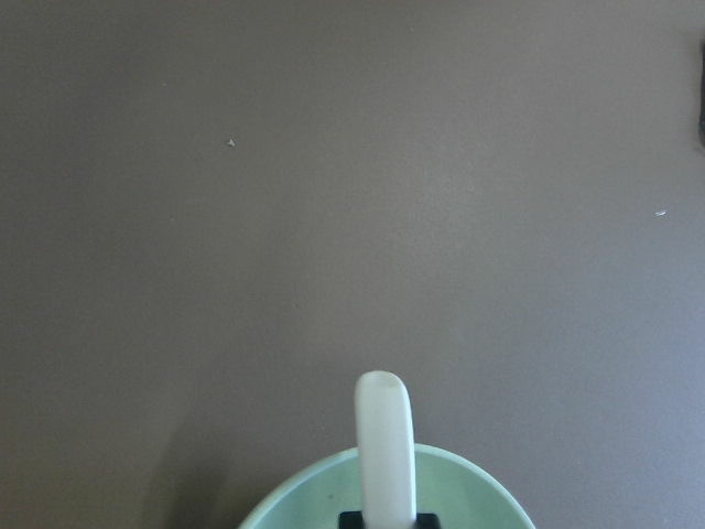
- How far into the scene is the spoon handle @ (382, 435), counting from the camera in cm? A rough figure will do.
- 15 centimeters
- How far away from the viewer does the spot at (87, 179) sit in cm? A rough figure will do.
- 23 centimeters
- For this photo, is the spot at (327, 432) or the spot at (577, 189) closer to the camera?
- the spot at (327, 432)
- The spot at (227, 325) or the spot at (687, 306): which one is farther away from the camera?
- the spot at (687, 306)
